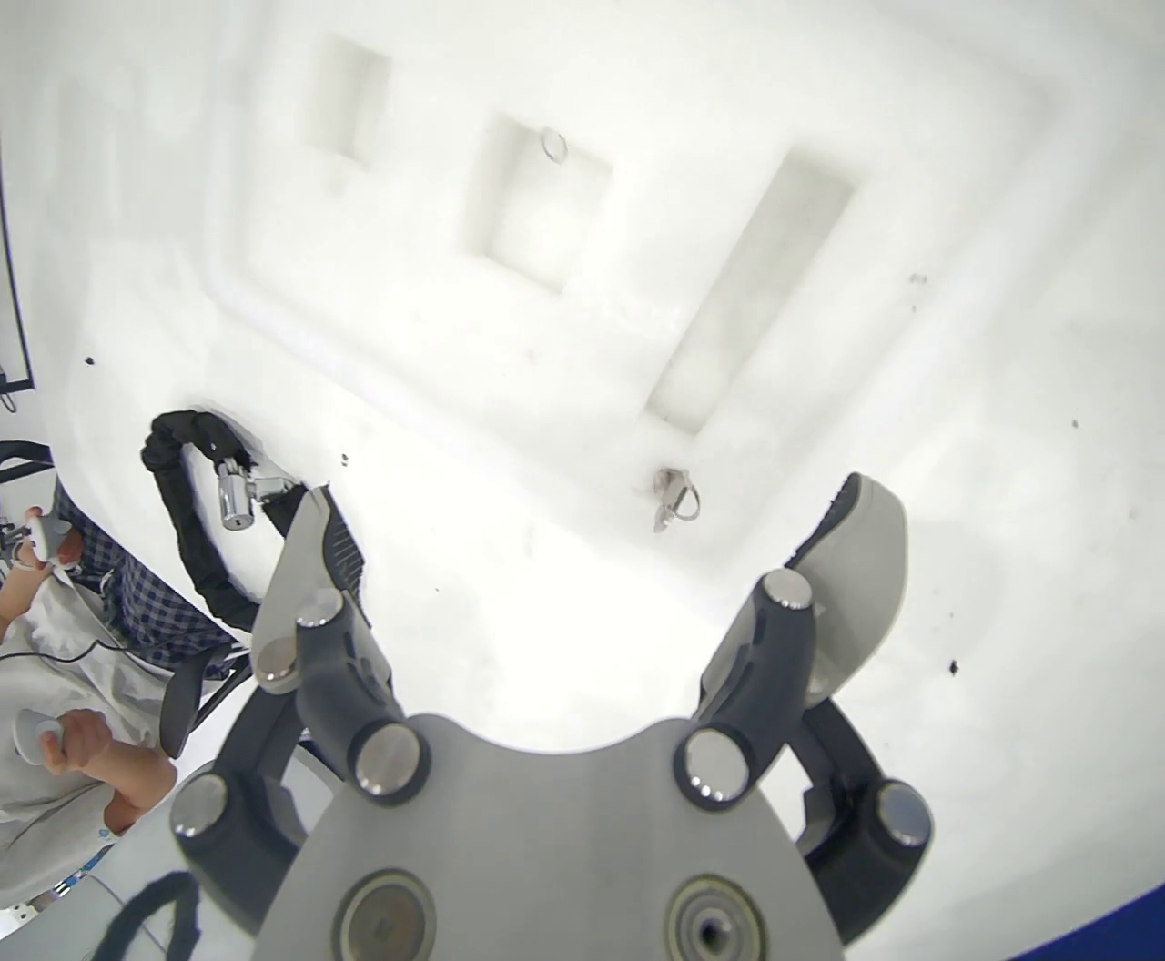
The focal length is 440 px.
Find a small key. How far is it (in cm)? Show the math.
Position in the image: (673, 496)
Opposite edges: (677, 469), (677, 520)
Apparent size = 520 - 469 = 51 px
Physical size ≈ 2.0 cm
Distance = focal length × physical size / apparent size = 440 × 2.0 / 51 = 17.3 cm
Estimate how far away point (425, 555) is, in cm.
29.1
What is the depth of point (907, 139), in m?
0.11
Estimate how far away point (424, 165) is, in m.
0.17
